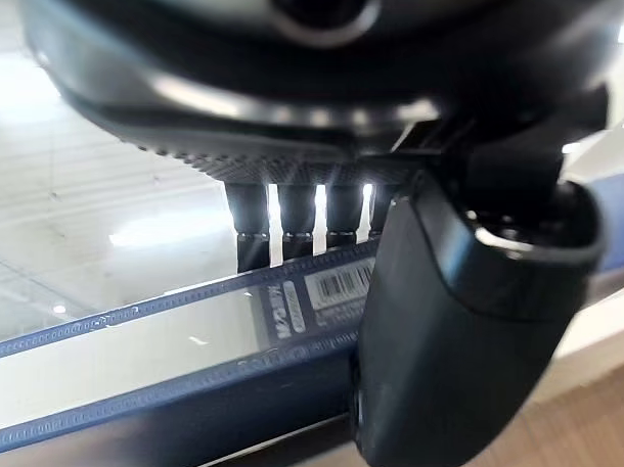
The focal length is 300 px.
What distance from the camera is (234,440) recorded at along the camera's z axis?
0.103 meters

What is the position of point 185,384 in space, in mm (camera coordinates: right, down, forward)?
(-32, 38, 76)

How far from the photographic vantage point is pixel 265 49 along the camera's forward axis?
46 mm

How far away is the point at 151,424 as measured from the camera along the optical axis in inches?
3.11

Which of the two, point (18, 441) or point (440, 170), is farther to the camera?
point (18, 441)

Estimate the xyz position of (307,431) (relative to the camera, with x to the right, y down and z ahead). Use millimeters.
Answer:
(-2, 70, 103)

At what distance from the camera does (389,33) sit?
45 millimetres

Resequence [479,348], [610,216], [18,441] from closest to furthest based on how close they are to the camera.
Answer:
[479,348] < [18,441] < [610,216]

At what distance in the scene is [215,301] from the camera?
0.288 ft

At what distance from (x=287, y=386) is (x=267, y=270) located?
0.111 feet

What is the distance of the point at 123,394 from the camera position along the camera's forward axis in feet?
0.248

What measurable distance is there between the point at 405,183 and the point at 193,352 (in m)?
0.068

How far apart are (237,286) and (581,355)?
17.4cm

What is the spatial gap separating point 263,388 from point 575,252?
2.91 inches

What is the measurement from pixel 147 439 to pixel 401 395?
77 millimetres

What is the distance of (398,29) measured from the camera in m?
0.044

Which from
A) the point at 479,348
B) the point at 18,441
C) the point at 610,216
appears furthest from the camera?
the point at 610,216

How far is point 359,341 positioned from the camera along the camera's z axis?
0.232 feet

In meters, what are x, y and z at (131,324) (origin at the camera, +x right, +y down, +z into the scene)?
(-0.051, 0.026, 0.086)

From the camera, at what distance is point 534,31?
4.2 centimetres

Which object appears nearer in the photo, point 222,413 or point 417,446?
point 417,446

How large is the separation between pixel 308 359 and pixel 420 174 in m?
0.053
